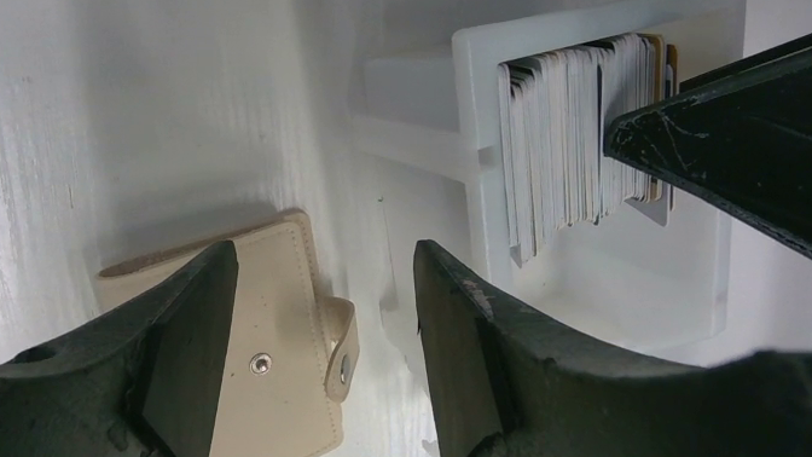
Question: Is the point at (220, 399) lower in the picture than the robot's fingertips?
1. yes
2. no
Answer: 1. yes

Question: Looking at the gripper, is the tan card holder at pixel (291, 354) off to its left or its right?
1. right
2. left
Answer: 2. left

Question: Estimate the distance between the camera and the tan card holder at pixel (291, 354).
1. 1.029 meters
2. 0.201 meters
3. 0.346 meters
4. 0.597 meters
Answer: 2. 0.201 meters

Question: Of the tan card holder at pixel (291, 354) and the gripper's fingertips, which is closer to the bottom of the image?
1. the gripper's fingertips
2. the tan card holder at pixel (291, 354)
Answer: 2. the tan card holder at pixel (291, 354)

